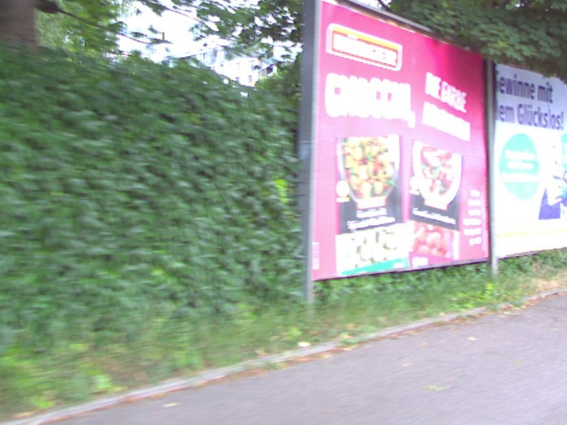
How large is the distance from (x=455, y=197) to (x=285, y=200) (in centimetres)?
293

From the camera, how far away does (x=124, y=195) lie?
196 inches

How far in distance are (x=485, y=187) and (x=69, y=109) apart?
5892 mm

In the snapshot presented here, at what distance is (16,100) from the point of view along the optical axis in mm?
4287

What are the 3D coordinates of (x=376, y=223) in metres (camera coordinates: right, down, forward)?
(0.94, 0.10, 7.17)

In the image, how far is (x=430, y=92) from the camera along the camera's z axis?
7972 mm

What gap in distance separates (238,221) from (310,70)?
153 cm

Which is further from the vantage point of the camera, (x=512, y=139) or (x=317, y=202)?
(x=512, y=139)

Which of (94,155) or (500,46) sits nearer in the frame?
(94,155)

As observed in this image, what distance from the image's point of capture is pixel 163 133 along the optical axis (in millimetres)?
5240

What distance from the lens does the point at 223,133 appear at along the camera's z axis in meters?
5.78

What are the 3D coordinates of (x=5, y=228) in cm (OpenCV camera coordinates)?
(-181, 10, 423)

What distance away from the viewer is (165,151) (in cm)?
535

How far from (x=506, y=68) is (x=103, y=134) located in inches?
256

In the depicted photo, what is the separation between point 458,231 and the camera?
852cm

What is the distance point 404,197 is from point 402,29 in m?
1.76

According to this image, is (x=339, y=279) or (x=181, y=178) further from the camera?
(x=339, y=279)

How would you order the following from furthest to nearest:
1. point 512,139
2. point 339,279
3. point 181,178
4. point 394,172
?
point 512,139, point 394,172, point 339,279, point 181,178

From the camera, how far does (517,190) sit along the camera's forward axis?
9.72 m

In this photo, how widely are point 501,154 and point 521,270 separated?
60.4 inches

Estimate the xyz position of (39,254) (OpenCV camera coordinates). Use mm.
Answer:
(-1634, 274, 4383)

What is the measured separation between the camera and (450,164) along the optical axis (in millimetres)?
8395

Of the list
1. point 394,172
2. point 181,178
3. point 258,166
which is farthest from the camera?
point 394,172
